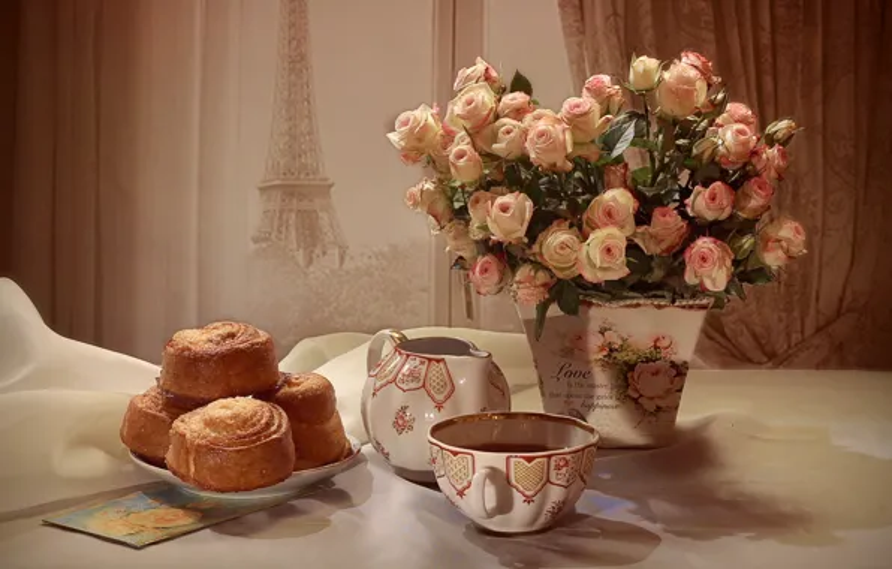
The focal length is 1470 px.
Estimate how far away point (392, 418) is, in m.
0.98
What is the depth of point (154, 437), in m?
0.95
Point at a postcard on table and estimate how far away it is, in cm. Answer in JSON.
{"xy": [154, 517], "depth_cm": 89.4}
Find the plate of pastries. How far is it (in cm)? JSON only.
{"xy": [237, 418], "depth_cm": 91.2}
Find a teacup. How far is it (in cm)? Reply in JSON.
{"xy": [512, 466], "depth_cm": 85.0}
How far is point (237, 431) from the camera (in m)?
0.90
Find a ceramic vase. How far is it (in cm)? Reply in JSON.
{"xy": [617, 366], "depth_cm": 105.0}
